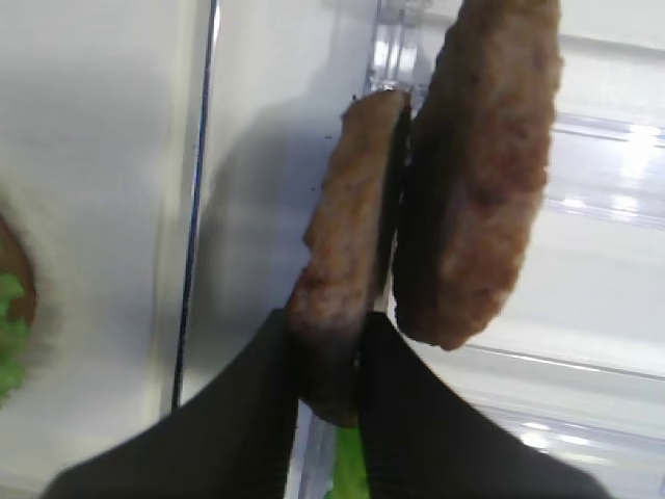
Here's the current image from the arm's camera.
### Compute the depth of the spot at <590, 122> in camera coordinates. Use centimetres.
18.2

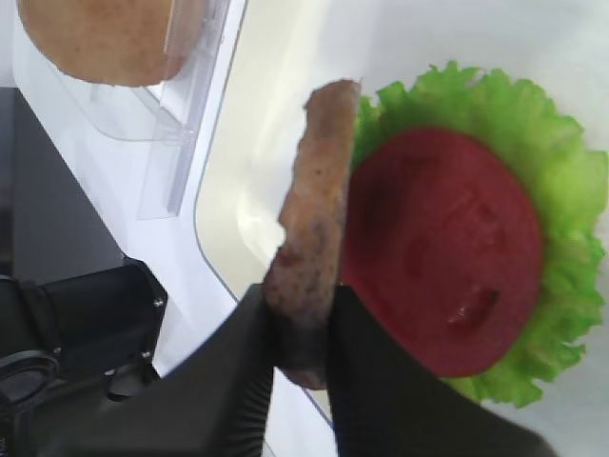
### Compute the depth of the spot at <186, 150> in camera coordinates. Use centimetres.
32.9

